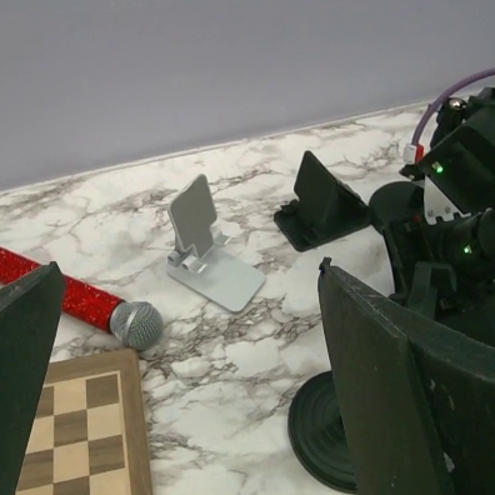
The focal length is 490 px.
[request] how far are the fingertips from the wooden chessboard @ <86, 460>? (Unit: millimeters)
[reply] 357 mm
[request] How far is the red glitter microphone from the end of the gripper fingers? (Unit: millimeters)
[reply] 368 mm
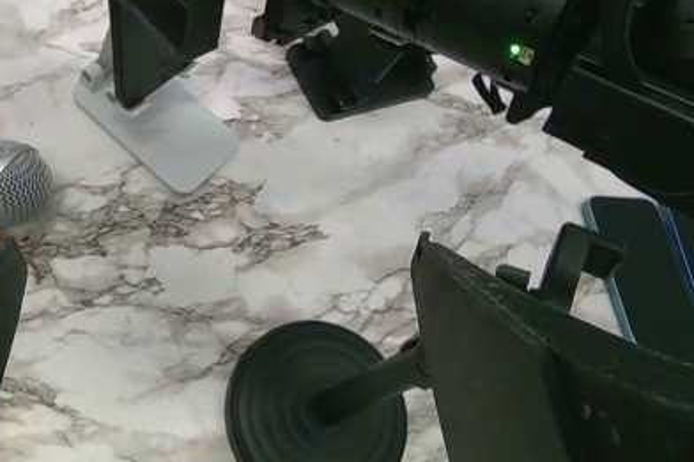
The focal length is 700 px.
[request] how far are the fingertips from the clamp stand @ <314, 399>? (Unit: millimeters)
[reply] 284 mm
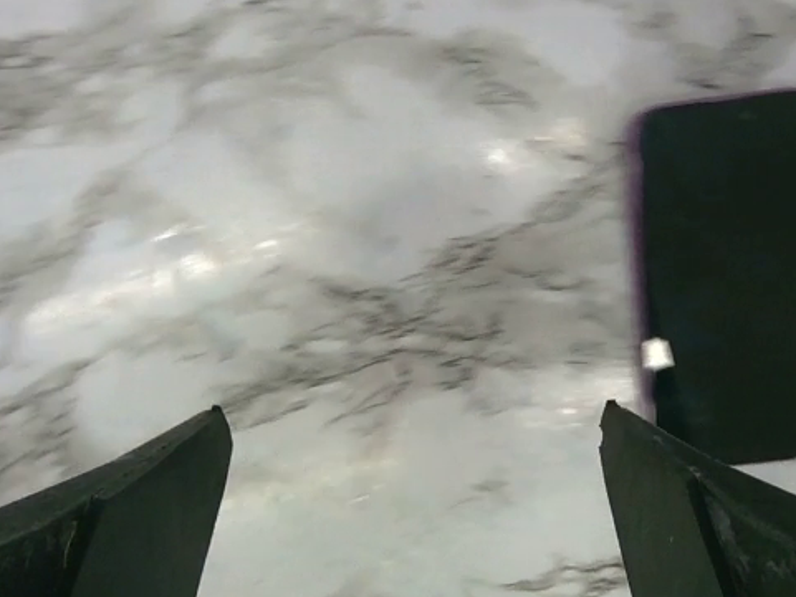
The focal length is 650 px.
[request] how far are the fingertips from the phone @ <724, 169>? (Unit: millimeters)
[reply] 169 mm
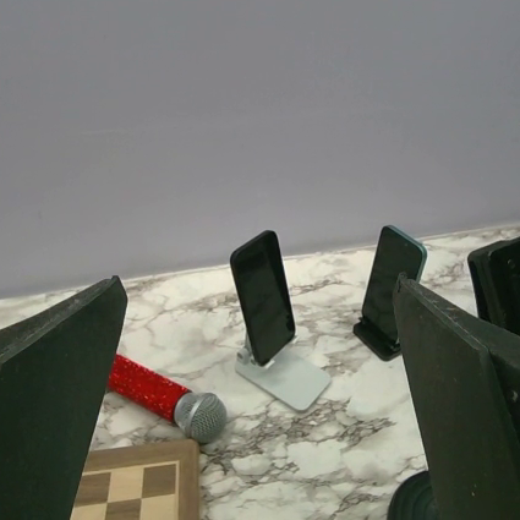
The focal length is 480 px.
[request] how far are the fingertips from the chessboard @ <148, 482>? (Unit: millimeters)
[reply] 390 mm
